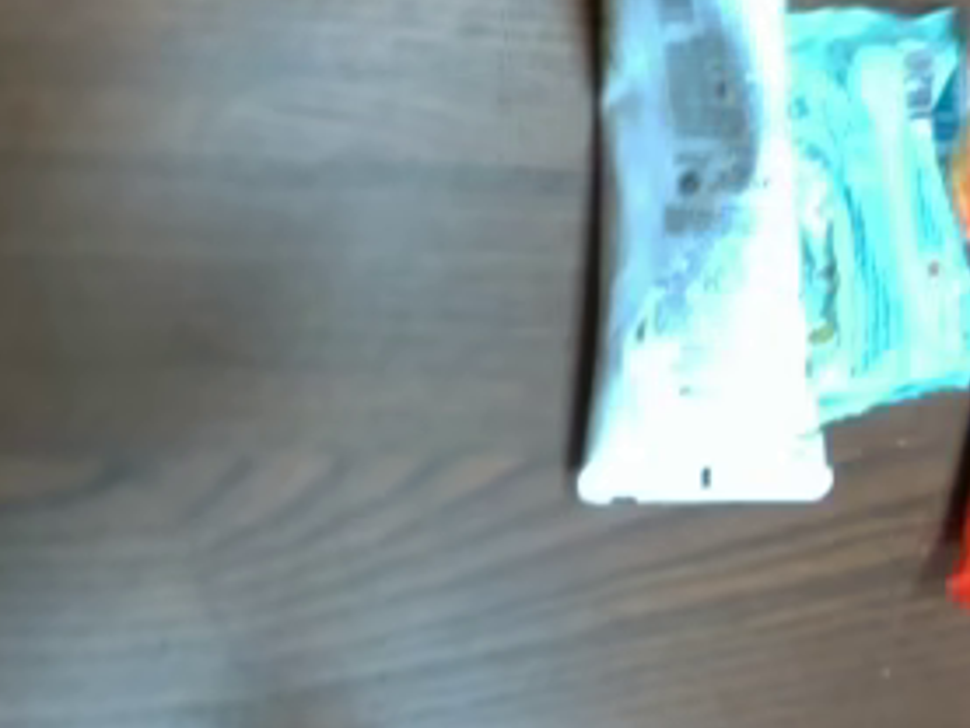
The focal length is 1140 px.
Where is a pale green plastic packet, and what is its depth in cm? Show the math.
Position in the image: (894, 309)
Edges: (867, 12), (902, 399)
Size in pixels = √((902 - 867)² + (399 - 12)²) = 389 px
Real size ≈ 12.2 cm
Distance = focal length × real size / size in pixels = 1140 × 12.2 / 389 = 35.8 cm
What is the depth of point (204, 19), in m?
0.329
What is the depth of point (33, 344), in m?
0.331
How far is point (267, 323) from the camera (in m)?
0.344
